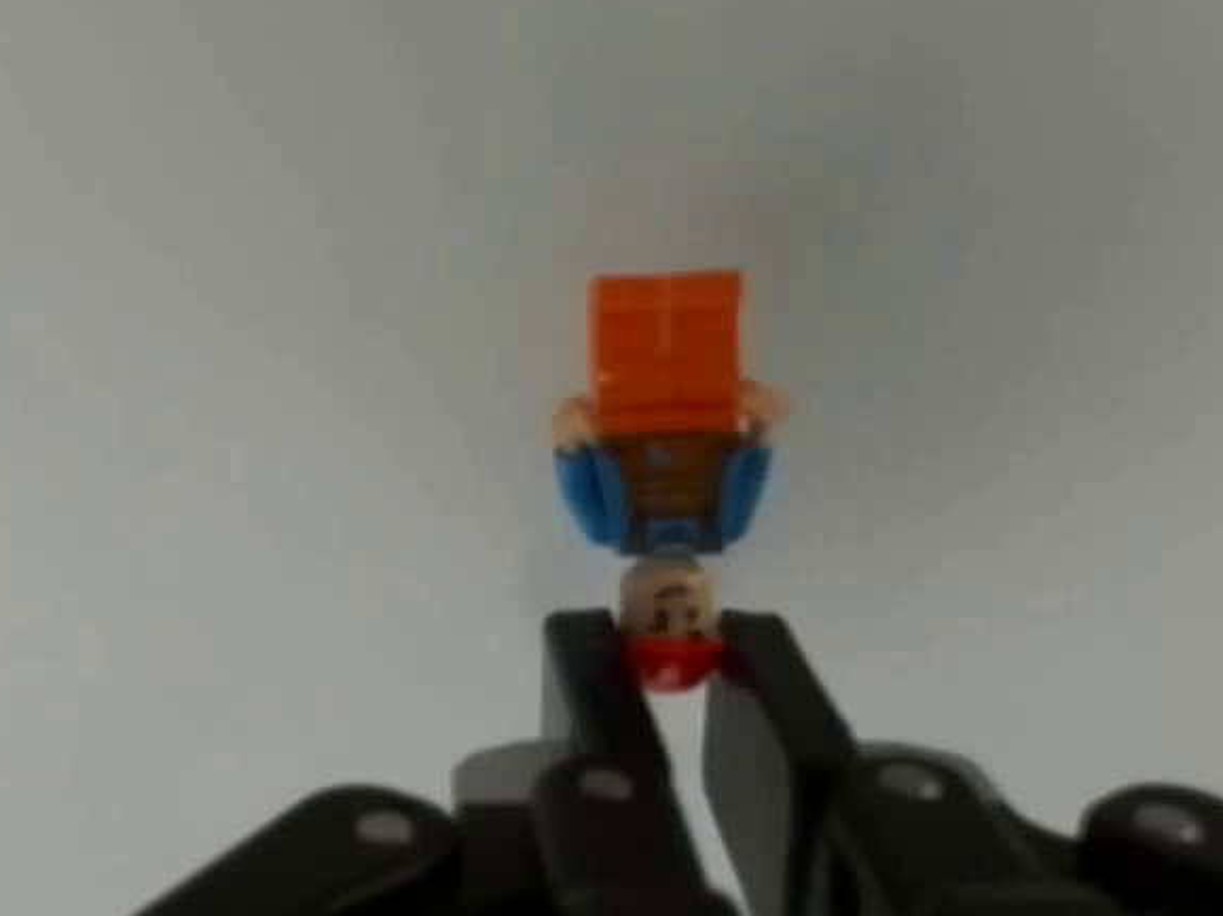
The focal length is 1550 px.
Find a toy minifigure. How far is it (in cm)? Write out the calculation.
Pixel: (671, 481)
Edges: (555, 444), (758, 497)
Size in the image = sqrt((758 - 555)^2 + (497 - 444)^2) = 210 px
Real size ≈ 2.2 cm
Depth = focal length * real size / size in the image = 1550 * 2.2 / 210 = 16.2 cm
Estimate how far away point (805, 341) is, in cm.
18.3
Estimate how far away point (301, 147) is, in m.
0.180
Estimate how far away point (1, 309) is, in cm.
18.4
